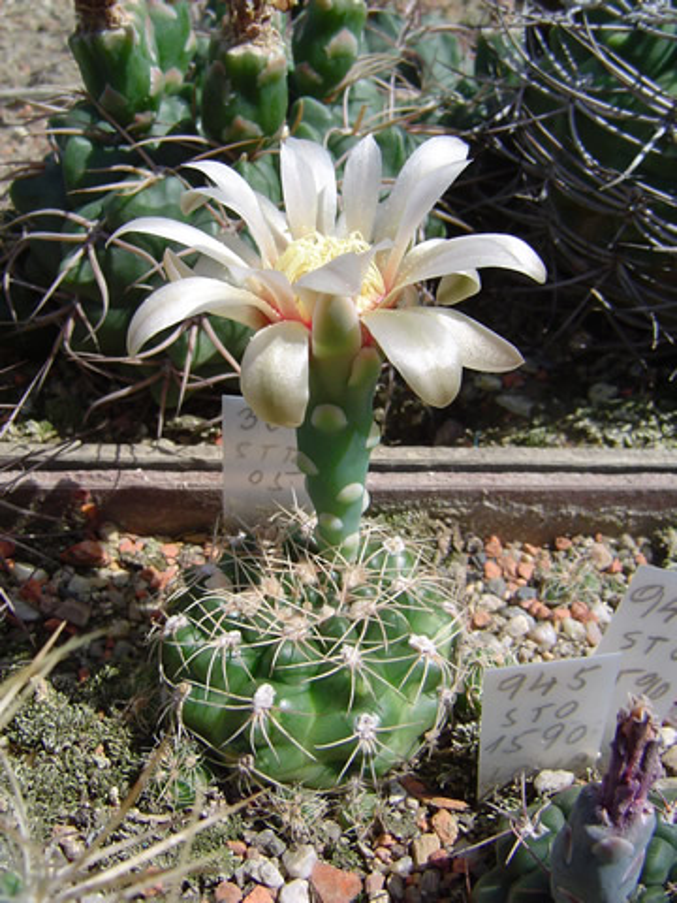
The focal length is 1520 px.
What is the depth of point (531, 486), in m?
0.35
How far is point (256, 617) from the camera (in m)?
0.27
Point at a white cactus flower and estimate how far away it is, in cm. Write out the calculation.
Position in the image: (335, 268)
Edge pixels: (113, 237), (542, 279)
Span in pixels = sqrt((542 - 113)^2 + (279 - 237)^2) = 431 px
Physical span: about 6.9 cm
Depth = focal length * physical span / span in pixels = 1520 * 6.9 / 431 = 24.3 cm
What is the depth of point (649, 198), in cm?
33.8
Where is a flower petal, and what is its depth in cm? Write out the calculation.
Position in the image: (469, 258)
Edge pixels: (401, 264), (536, 254)
Span in pixels = sqrt((536 - 401)^2 + (264 - 254)^2) = 135 px
Physical span: about 2.2 cm
Depth = focal length * physical span / span in pixels = 1520 * 2.2 / 135 = 24.8 cm
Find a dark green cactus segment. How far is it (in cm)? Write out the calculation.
Position in the image: (313, 659)
Edge pixels: (162, 666), (456, 648)
Span in pixels = sqrt((456 - 162)^2 + (666 - 648)^2) = 295 px
Physical span: about 5.3 cm
Depth = focal length * physical span / span in pixels = 1520 * 5.3 / 295 = 27.3 cm
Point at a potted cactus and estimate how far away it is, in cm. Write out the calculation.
Position in the image: (314, 369)
Edge pixels: (303, 781), (365, 138)
Span in pixels = sqrt((365 - 303)^2 + (781 - 138)^2) = 646 px
Physical span: about 11.3 cm
Depth = focal length * physical span / span in pixels = 1520 * 11.3 / 646 = 26.6 cm
